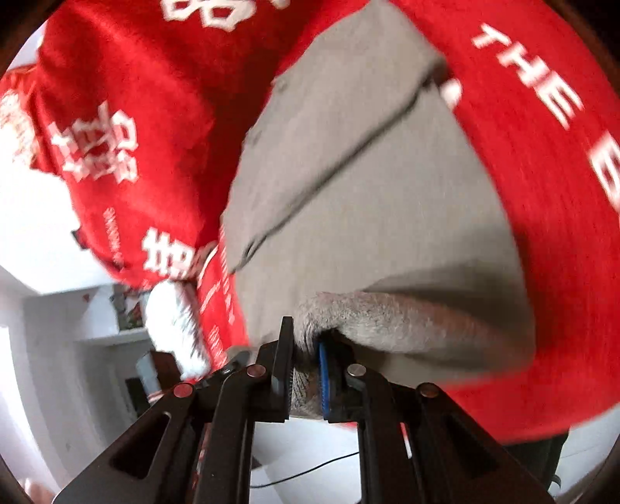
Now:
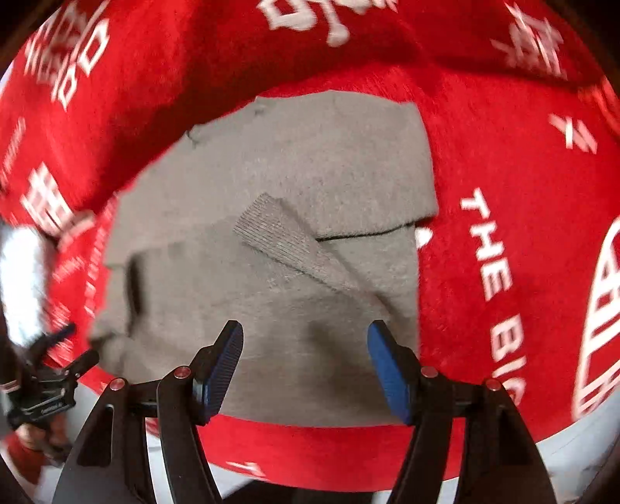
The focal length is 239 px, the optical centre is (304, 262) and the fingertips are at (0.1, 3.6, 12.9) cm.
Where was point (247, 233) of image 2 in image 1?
[309, 173]
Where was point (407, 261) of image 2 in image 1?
[442, 121]
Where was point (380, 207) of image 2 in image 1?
[391, 87]
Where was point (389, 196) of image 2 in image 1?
[394, 73]
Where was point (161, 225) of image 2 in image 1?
[253, 215]
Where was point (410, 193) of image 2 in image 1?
[408, 59]
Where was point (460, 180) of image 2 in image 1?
[461, 26]
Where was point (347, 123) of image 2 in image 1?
[339, 46]
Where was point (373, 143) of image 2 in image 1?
[364, 45]
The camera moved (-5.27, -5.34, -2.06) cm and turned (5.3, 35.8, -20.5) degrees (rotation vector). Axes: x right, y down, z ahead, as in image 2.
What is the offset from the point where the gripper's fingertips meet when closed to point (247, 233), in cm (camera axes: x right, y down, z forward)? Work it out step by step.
Same point in image 1: (309, 173)
Lens distortion: small
With the camera's turn undone = (309, 173) rotated by (-5.3, -35.8, 20.5) degrees = (181, 165)
Disparity in y = 165 - 233 = -68 px
Pixels from centre = 165 - 262 = -97 px
Depth = (focal length × move down - pixels from centre × move ahead) / disparity = (239 × (-5.34) - (-97) × (-2.06)) / (-68) = (-1276.26 - 199.82) / (-68) = -1476.08 / (-68) = 21.7 cm
Right of the camera ≈ -5.4 cm
Down from the camera ≈ -2.8 cm
Offset = (right, down, depth) - fingertips = (-5.4, -2.8, 21.7) - (0.1, 3.6, 12.9) = (-5.5, -6.4, 8.8) cm
Between the fingers? no
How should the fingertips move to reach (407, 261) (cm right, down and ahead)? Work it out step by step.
Same point in image 1: (442, 121)
Lens distortion: too large to triangulate
Depth ≈ 17.5 cm
Right of the camera ≈ 8.0 cm
Down from the camera ≈ -0.1 cm
Offset = (right, down, depth) - fingertips = (8.0, -0.1, 17.5) - (0.1, 3.6, 12.9) = (7.9, -3.7, 4.6) cm
Between the fingers? no
